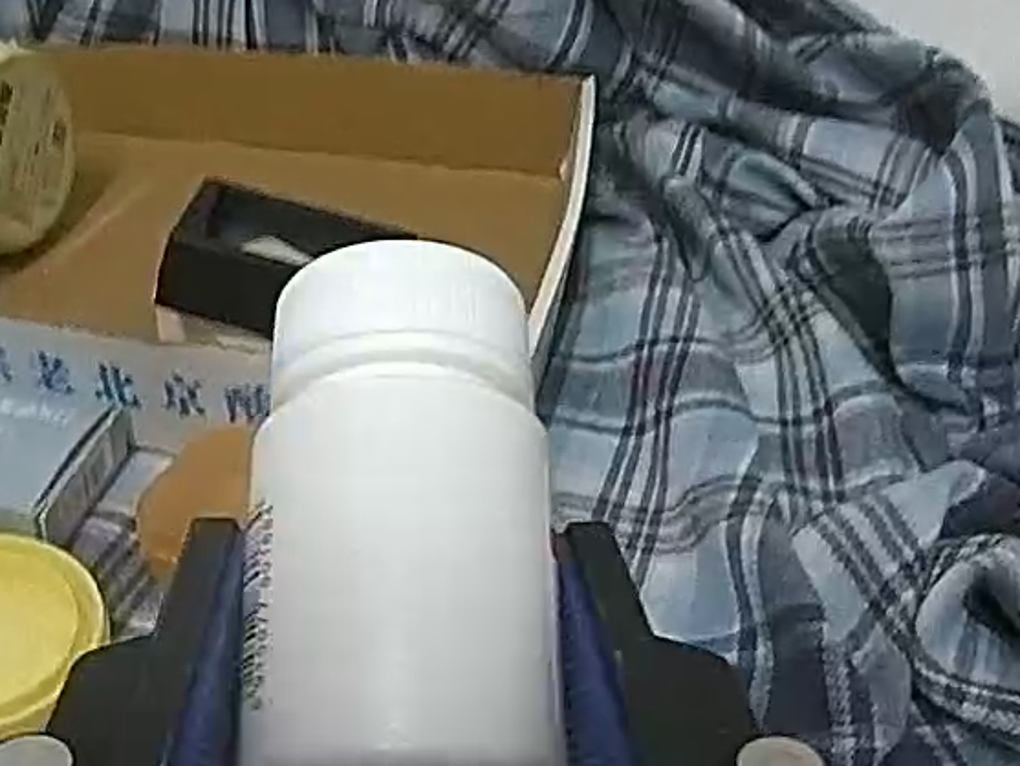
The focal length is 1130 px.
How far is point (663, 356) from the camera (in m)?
0.308
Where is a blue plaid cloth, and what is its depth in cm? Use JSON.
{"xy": [923, 440], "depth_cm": 28.3}
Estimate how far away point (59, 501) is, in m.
0.252
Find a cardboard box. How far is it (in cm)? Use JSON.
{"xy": [436, 151], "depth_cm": 42.4}
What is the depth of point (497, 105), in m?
0.410
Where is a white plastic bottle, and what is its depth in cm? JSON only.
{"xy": [405, 671], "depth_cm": 9.5}
